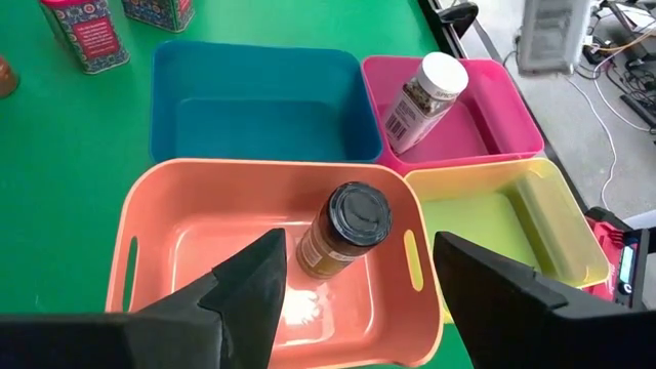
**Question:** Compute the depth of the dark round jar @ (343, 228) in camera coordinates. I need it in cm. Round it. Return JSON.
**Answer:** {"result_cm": 21}

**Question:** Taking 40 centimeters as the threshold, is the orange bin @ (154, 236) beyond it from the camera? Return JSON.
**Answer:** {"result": false}

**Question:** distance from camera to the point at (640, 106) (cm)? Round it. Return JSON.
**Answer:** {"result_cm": 225}

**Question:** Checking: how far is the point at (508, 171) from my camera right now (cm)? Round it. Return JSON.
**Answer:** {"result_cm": 35}

